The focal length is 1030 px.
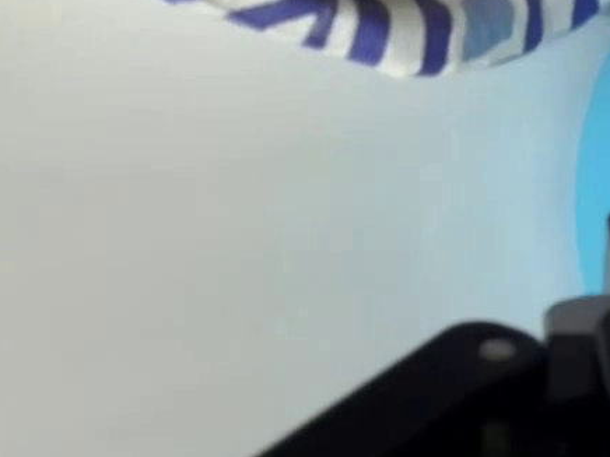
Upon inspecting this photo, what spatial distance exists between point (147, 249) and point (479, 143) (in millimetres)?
71

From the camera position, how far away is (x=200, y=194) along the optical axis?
0.615ft

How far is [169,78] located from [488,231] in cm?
7.4

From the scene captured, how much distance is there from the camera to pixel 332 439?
4.16 inches

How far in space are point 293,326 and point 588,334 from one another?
77 mm

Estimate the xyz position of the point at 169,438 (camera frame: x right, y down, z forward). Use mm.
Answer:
(-23, 37, 190)

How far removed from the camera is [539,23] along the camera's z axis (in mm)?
170

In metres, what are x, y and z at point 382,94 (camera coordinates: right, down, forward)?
(0.015, -0.026, 0.200)

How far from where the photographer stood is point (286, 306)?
197 mm

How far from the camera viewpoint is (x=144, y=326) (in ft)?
0.610

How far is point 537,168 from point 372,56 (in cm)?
7.1

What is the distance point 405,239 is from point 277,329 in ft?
0.101

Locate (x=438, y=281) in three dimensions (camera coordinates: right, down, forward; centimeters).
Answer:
(2.8, 1.1, 21.0)

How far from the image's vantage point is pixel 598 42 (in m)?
0.220

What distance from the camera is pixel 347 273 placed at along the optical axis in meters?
0.201

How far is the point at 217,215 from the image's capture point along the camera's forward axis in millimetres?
189

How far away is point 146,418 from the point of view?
18.8 cm

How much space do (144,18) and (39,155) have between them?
28 mm
